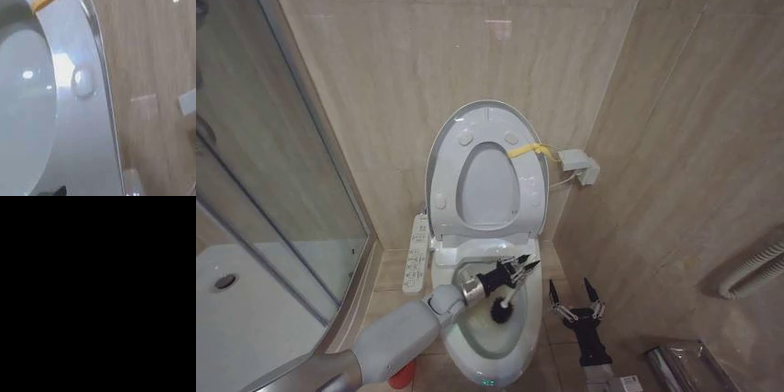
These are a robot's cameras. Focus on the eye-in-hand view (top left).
How much is the distance from the raised lid seen at <15, 116> to pixel <36, 115>? Roughly is fine.

approx. 4 centimeters

Pixel <172, 88> is less than 30 centimeters from camera, true? (Y/N)

N

distance pixel <172, 88> and pixel <42, 47>
Roughly is fine.

approx. 37 centimeters

What's the distance from my viewpoint to the raised lid seen at <15, 116>? Roughly is fine.

approx. 50 centimeters

How far back from the lens is pixel <99, 124>? Roughly is fine.

approx. 38 centimeters

What's the depth of pixel <105, 172> in this frame? Roughly is fine.

approx. 37 centimeters

Quick one: depth of pixel <36, 115>? Roughly is fine.

approx. 49 centimeters

